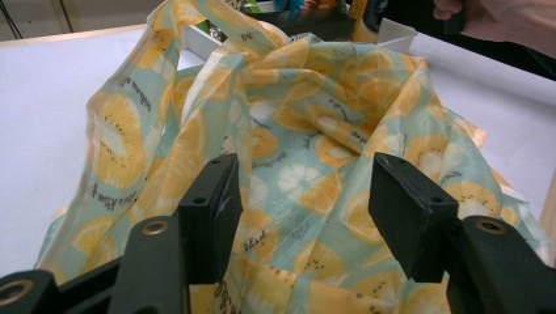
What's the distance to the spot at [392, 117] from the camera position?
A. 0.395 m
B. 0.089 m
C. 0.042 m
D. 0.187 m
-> D
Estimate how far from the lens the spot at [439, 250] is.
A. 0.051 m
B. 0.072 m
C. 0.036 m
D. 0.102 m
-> B
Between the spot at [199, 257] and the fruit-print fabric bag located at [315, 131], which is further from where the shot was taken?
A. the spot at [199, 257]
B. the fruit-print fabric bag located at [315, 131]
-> B
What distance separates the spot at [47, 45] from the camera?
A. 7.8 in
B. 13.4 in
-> B
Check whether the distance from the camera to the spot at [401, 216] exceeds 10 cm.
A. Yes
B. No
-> B
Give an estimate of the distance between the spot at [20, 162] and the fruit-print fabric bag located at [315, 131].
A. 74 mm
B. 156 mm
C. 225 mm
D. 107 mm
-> C
